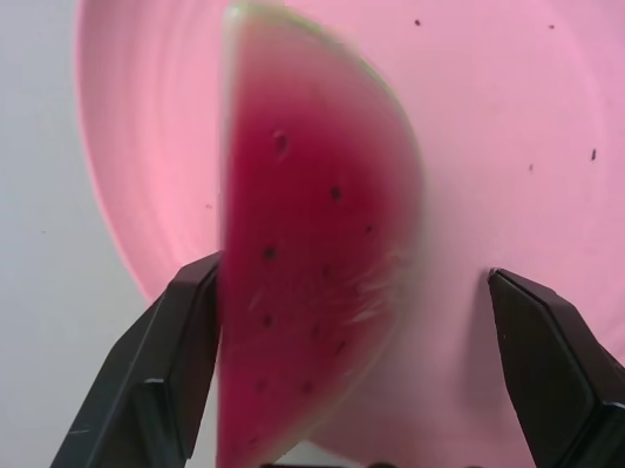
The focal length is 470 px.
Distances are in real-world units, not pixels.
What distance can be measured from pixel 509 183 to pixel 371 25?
54mm

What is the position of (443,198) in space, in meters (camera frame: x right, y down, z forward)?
(0.036, -0.010, 0.128)

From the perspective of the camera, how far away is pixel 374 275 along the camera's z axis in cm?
13.1

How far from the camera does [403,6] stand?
4.52 inches

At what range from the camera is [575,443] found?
0.264 ft

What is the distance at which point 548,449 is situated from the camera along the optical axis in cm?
8.9

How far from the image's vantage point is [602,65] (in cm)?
10.3

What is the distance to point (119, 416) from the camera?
2.72 inches

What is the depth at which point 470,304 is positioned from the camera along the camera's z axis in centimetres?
13.6

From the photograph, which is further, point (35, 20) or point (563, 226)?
point (35, 20)

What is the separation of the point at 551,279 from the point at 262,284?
0.256 ft

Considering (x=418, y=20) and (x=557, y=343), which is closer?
(x=557, y=343)

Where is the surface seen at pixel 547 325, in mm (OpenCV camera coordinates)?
(48, 19, 92)

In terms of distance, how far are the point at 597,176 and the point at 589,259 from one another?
22 millimetres

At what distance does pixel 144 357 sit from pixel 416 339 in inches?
3.63

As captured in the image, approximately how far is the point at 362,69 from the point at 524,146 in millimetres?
45

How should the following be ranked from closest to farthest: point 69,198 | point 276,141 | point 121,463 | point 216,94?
1. point 121,463
2. point 276,141
3. point 216,94
4. point 69,198

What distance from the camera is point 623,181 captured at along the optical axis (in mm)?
109

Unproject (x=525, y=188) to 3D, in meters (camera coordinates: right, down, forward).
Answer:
(0.055, -0.012, 0.118)

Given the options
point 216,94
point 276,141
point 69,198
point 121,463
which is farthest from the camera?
point 69,198

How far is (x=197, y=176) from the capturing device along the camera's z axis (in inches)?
6.07

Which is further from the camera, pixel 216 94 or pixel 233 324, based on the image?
pixel 216 94
